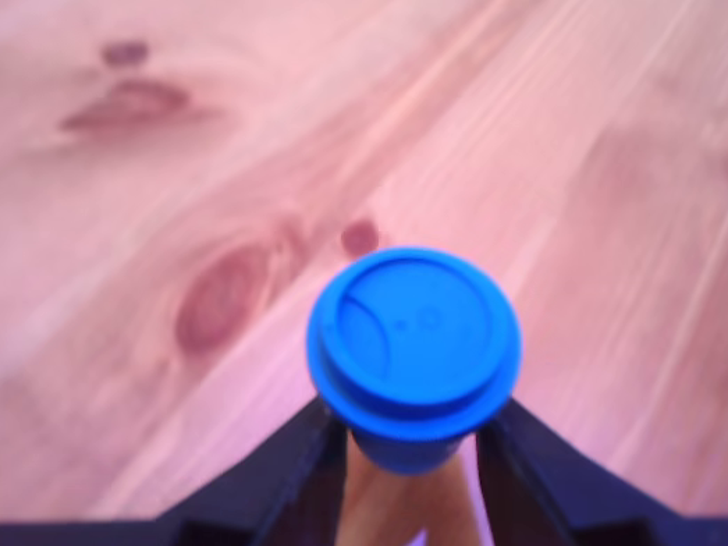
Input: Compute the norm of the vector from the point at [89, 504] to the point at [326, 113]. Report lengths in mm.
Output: 131 mm
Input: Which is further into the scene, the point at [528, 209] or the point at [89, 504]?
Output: the point at [528, 209]
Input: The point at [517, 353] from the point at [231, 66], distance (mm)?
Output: 156 mm
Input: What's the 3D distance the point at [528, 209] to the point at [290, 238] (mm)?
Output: 71 mm
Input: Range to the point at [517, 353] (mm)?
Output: 104 mm
